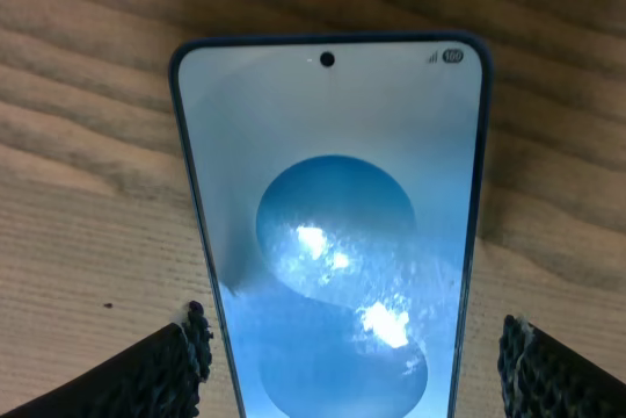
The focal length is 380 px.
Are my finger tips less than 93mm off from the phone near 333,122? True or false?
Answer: true
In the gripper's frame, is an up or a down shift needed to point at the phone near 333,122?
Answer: up
